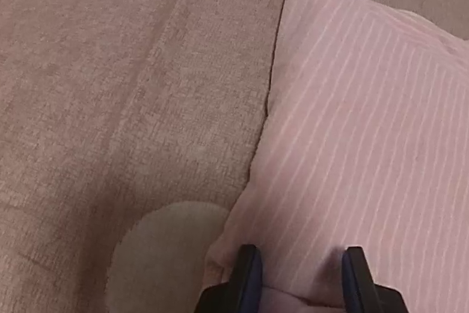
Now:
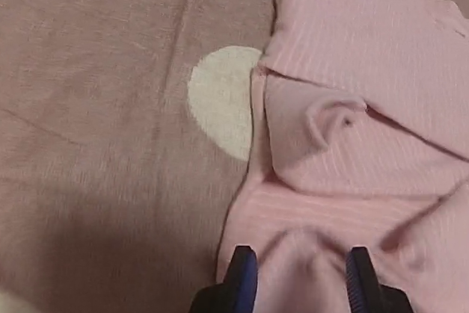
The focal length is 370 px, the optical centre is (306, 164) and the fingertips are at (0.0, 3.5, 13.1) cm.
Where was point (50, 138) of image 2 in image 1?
out of view
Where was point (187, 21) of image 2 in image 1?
[116, 147]
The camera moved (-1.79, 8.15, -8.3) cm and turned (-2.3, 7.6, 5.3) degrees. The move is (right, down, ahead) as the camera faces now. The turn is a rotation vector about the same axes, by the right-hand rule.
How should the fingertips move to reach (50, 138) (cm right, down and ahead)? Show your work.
Match in image 1: out of view, so can't triangulate
Estimated depth ~ 14.2 cm
Right of the camera ~ -11.9 cm
Down from the camera ~ -1.2 cm
Offset = (right, down, depth) - fingertips = (-11.9, -1.2, 14.2) - (0.0, 3.5, 13.1) = (-11.9, -4.7, 1.1) cm
Between the fingers? no
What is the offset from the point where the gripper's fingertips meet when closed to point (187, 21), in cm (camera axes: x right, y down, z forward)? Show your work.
Match in image 1: (116, 147)
Lens distortion: noticeable, but triangulation still works here
With the camera's turn undone = (116, 147) rotated by (2.3, -7.6, -5.3) degrees = (47, 152)
Disparity in x = 47 - 187 = -140 px
Pixels from centre = 47 - 306 = -259 px
Depth = (focal length * move right - pixels from centre * move ahead) / disparity = (370 * (-1.79) - (-259) * (-8.3)) / (-140) = (-662.3 - 2149.7) / (-140) = -2812 / (-140) = 20.1 cm
Right of the camera ~ -7.1 cm
Down from the camera ~ -8.5 cm
Offset = (right, down, depth) - fingertips = (-7.1, -8.5, 20.1) - (0.0, 3.5, 13.1) = (-7.1, -12.0, 7.0) cm
Between the fingers? no
